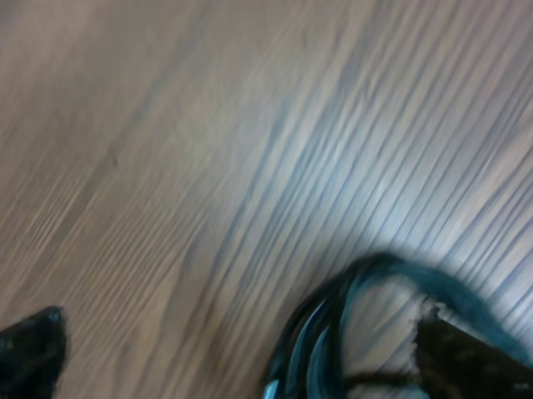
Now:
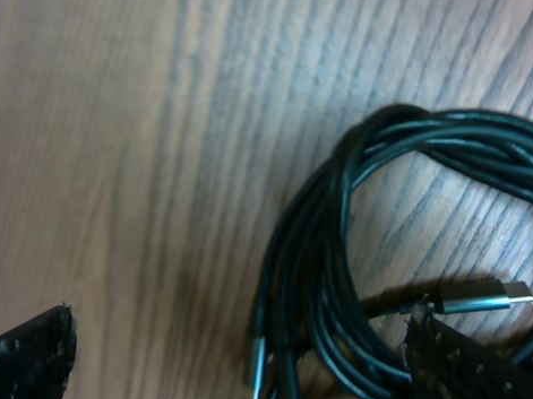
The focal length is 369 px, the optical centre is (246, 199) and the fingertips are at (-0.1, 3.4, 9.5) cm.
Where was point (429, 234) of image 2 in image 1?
[397, 339]
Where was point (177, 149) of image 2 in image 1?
[240, 238]
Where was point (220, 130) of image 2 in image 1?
[273, 234]
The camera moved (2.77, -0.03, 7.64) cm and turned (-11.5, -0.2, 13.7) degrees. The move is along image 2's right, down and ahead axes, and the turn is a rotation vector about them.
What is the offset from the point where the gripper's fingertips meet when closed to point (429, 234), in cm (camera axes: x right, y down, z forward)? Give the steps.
In image 1: (397, 339)
Lens distortion: small
With the camera's turn undone = (397, 339) rotated by (11.5, 0.2, -13.7) degrees = (411, 223)
Disparity in x = 411 - 429 = -18 px
Pixels from centre = 411 - 246 = 165 px
Depth = (focal length * move right - pixels from centre * move ahead) / disparity = (369 * 2.77 - 165 * 7.64) / (-18) = (1022.13 - 1260.6) / (-18) = -238.47 / (-18) = 13.2 cm
Right of the camera = (x - centre x) * depth / focal length = (429 - 246) * 13.2 / 369 = 6.5 cm
Down from the camera = (y - centre y) * depth / focal length = (234 - 199) * 13.2 / 369 = 1.3 cm
From the fingertips = (right, down, depth) - fingertips = (6.5, 1.3, 13.2) - (-0.1, 3.4, 9.5) = (6.6, -2.1, 3.7) cm
Between the fingers? no
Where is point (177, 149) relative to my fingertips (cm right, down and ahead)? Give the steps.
In image 1: (240, 238)
Lens distortion: small
With the camera's turn undone = (240, 238) rotated by (11.5, 0.2, -13.7) degrees = (242, 165)
Disparity in x = 242 - 177 = 65 px
Pixels from centre = 242 - 246 = -4 px
Depth = (focal length * move right - pixels from centre * move ahead) / disparity = (369 * 2.77 - (-4) * 7.64) / 65 = (1022.13 - (-30.56)) / 65 = 1052.69 / 65 = 16.2 cm
Right of the camera = (x - centre x) * depth / focal length = (177 - 246) * 16.2 / 369 = -3.0 cm
Down from the camera = (y - centre y) * depth / focal length = (149 - 199) * 16.2 / 369 = -2.2 cm
From the fingertips = (right, down, depth) - fingertips = (-3.0, -2.2, 16.2) - (-0.1, 3.4, 9.5) = (-2.9, -5.6, 6.7) cm
Between the fingers? no
